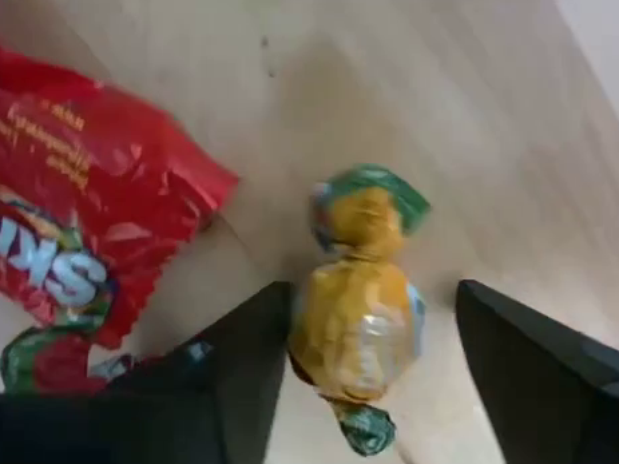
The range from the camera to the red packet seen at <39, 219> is 9.4 cm.
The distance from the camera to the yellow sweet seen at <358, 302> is 8.3 cm.
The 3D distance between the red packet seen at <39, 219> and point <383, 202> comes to 7.0 cm.
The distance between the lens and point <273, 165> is 10.2 cm.
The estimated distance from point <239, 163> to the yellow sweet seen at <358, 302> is 4.3 cm.
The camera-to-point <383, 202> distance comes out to 8.3 cm.
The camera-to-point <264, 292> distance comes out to 9.9 cm.
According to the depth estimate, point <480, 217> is 10.2 cm from the camera.
